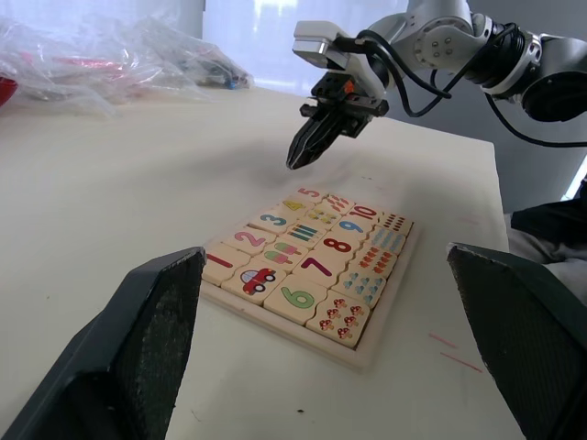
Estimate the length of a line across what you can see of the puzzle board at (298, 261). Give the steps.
Real span ≈ 12.3 cm
Edges: (226, 234), (394, 297)
Apparent span = √((394 − 226)² + (297 − 234)²) = 179 px
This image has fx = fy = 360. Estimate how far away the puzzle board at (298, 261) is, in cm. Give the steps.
Depth = focal length × real span ÷ apparent span = 360 × 12.3 ÷ 179 = 24.7 cm
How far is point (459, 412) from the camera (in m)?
0.162
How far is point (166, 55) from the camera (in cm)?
74.2
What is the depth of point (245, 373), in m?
0.163
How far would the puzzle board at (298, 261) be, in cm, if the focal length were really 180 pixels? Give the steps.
Depth = focal length × real span ÷ apparent span = 180 × 12.3 ÷ 179 = 12.4 cm
